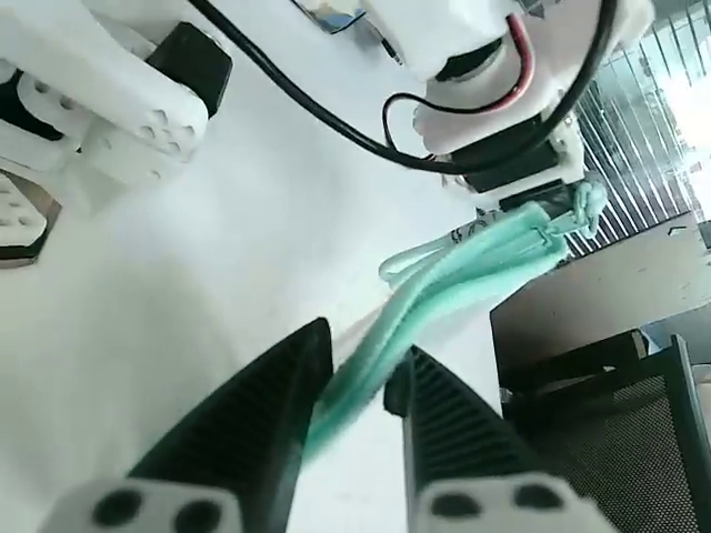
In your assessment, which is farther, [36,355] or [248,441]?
[36,355]

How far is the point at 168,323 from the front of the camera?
0.913ft

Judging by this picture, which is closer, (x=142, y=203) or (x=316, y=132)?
(x=142, y=203)

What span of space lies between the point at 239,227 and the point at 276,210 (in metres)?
0.038

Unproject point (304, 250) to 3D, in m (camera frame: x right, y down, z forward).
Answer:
(-0.048, -0.012, 0.378)

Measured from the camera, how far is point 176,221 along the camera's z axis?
299mm

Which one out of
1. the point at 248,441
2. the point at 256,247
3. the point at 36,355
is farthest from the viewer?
the point at 256,247

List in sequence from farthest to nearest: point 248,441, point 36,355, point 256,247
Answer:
point 256,247, point 36,355, point 248,441

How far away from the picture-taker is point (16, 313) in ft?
0.731

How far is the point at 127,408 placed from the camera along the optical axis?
0.818ft

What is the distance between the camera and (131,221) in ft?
0.911

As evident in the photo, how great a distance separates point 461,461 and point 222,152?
0.303 meters

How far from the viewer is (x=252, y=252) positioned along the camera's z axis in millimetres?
339

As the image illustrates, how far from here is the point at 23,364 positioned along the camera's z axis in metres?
0.220

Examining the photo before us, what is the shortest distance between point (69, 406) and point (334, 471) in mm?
179

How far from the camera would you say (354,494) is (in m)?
0.353

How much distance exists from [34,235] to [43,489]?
110 mm

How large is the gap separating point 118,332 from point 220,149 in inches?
5.68

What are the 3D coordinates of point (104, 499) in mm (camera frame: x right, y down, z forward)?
(-38, 34, 72)

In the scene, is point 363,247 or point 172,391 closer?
point 172,391

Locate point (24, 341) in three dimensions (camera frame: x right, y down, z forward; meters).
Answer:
(-0.152, 0.033, 0.223)

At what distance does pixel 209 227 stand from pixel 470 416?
10.17 inches

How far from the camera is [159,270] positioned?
0.283 meters
